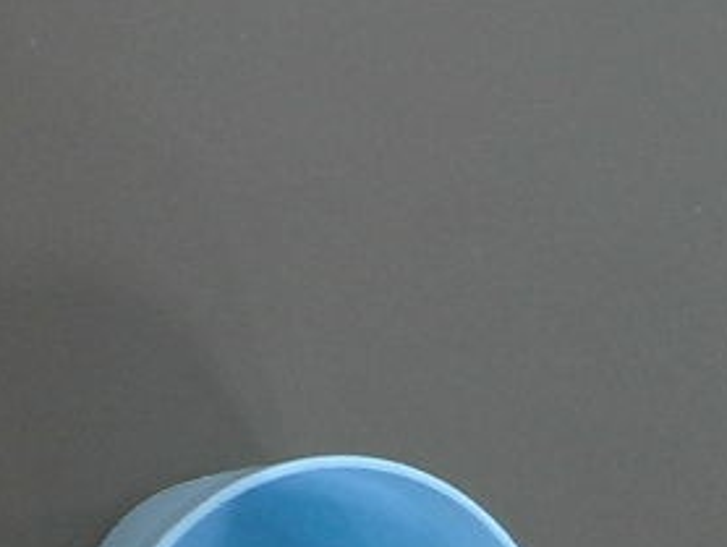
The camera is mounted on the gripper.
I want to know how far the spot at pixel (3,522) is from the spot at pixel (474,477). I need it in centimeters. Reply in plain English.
The distance separating the spot at pixel (3,522) and the spot at pixel (474,477) is roughly 10.6 centimeters.

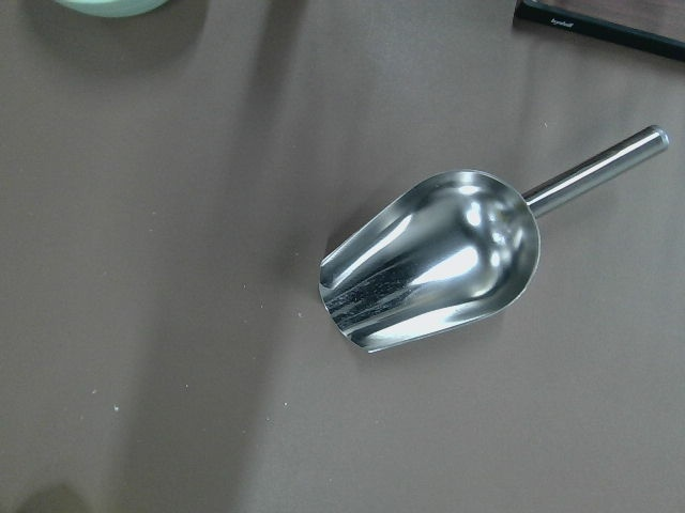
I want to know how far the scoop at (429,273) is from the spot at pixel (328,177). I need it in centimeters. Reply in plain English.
The distance separating the scoop at (429,273) and the spot at pixel (328,177) is roughly 10.0 centimeters.

